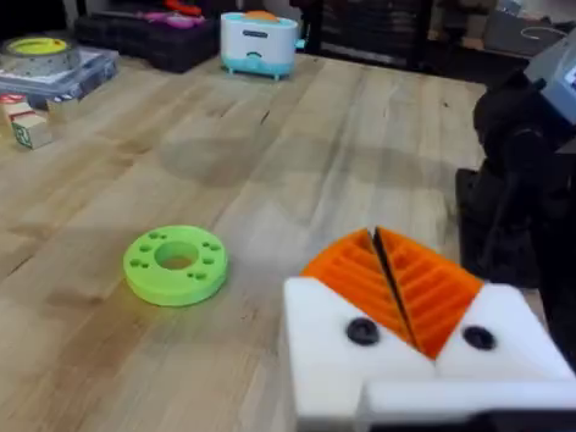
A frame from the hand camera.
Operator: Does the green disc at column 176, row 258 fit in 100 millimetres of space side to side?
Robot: yep
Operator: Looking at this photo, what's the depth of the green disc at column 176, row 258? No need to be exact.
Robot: about 40 centimetres
